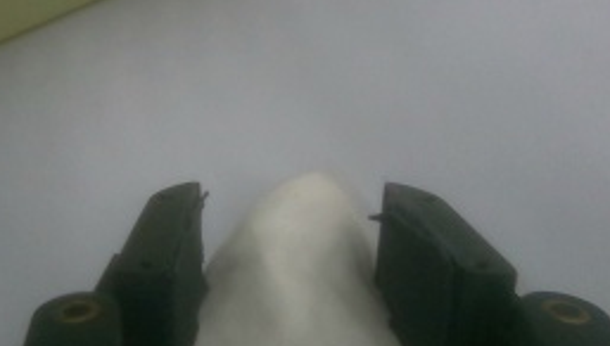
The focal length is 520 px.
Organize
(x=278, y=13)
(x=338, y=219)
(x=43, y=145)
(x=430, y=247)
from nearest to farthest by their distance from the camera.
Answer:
(x=430, y=247) → (x=338, y=219) → (x=43, y=145) → (x=278, y=13)

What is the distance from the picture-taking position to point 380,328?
0.307 ft

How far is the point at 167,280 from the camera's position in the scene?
0.07 meters

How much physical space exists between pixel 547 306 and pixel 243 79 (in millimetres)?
97

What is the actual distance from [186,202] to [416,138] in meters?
0.07

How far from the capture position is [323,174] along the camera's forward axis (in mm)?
131

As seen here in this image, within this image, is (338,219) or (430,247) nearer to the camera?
(430,247)

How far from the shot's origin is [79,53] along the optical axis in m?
0.14

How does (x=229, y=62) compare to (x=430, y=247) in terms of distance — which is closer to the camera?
(x=430, y=247)

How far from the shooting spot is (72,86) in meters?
0.14

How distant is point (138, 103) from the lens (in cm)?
13.7

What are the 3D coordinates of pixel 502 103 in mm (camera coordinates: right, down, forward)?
(52, -18, 144)

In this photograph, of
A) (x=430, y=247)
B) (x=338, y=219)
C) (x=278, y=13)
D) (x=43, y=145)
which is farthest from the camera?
(x=278, y=13)

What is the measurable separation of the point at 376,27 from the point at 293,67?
2.8 centimetres

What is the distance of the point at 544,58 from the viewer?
152 mm

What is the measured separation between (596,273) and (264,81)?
9.3 cm

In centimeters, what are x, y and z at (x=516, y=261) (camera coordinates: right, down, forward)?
(4.8, 2.1, 12.4)

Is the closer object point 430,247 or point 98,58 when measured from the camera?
point 430,247

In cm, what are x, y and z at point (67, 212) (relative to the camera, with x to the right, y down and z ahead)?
(-5.9, 1.0, 12.1)

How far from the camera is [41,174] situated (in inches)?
4.93

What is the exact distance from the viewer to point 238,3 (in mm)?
154

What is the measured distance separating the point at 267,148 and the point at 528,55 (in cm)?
7.8

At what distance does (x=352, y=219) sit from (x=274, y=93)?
5.0 centimetres
